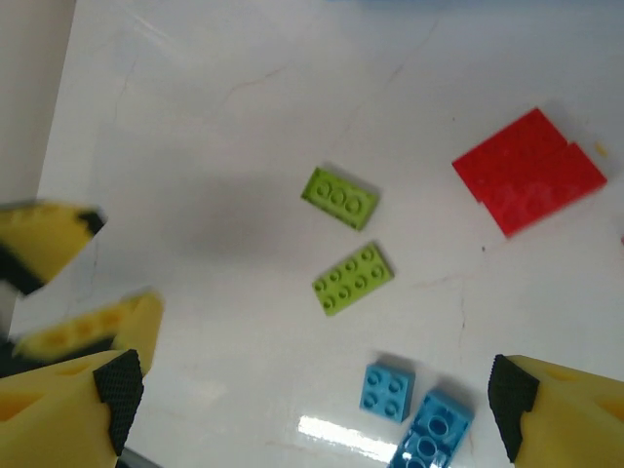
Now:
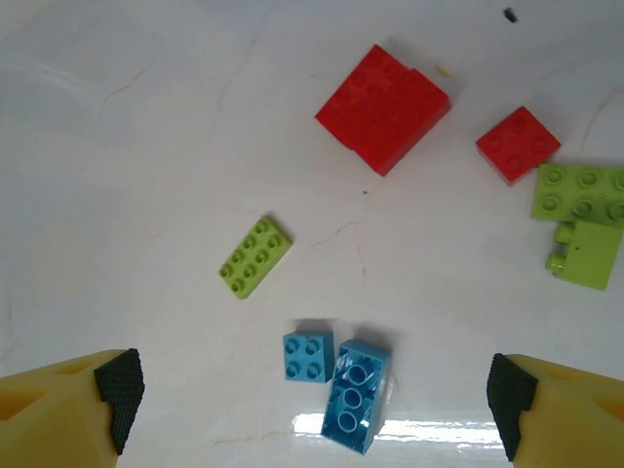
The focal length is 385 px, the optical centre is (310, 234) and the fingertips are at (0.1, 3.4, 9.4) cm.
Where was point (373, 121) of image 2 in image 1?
[516, 183]
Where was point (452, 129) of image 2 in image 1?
[599, 210]
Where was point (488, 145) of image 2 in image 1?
out of view
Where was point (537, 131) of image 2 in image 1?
out of view
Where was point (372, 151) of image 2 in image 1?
[504, 212]
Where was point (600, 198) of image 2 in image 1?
out of view
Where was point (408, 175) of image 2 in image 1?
[535, 245]
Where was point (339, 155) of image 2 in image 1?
[467, 206]
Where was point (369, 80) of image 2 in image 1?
[521, 142]
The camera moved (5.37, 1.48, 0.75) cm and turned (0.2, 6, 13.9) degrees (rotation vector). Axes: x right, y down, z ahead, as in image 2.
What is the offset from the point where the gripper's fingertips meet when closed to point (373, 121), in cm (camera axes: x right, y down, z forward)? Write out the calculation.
Match in image 1: (516, 183)
Lens distortion: small
Without the rotation = (516, 183) rotated by (-0.2, -6, -13.9) degrees = (450, 146)
Disparity in x = 450 - 373 = 77 px
Pixels from centre = 450 - 310 = 140 px
Depth = (focal length * move right - pixels from centre * move ahead) / disparity = (385 * 5.37 - 140 * 0.75) / 77 = (2067.45 - 105) / 77 = 1962.45 / 77 = 25.5 cm
Right of the camera = (x - centre x) * depth / focal length = (373 - 310) * 25.5 / 385 = 4.2 cm
Down from the camera = (y - centre y) * depth / focal length = (121 - 234) * 25.5 / 385 = -7.5 cm
From the fingertips = (right, down, depth) - fingertips = (4.2, -7.5, 25.5) - (0.1, 3.4, 9.4) = (4.1, -10.9, 16.1) cm
Between the fingers? no
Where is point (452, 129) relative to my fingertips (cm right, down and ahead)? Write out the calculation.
Match in image 1: (599, 210)
Lens distortion: small
Without the rotation = (599, 210) rotated by (-0.2, -6, -13.9) degrees = (528, 153)
Disparity in x = 528 - 452 = 76 px
Pixels from centre = 528 - 310 = 218 px
Depth = (focal length * move right - pixels from centre * move ahead) / disparity = (385 * 5.37 - 218 * 0.75) / 76 = (2067.45 - 163.5) / 76 = 1903.95 / 76 = 25.1 cm
Right of the camera ≈ 9.4 cm
Down from the camera ≈ -6.9 cm
From the fingertips = (right, down, depth) - fingertips = (9.4, -6.9, 25.1) - (0.1, 3.4, 9.4) = (9.3, -10.3, 15.7) cm
Between the fingers? no
